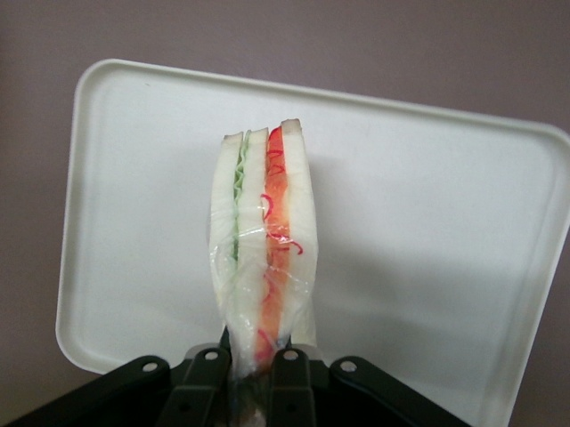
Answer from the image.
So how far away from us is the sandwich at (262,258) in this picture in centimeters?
15.2cm
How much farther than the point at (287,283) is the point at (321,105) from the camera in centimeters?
11.3cm
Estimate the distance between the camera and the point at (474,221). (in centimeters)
25.5cm
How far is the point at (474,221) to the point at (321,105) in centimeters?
14.4cm
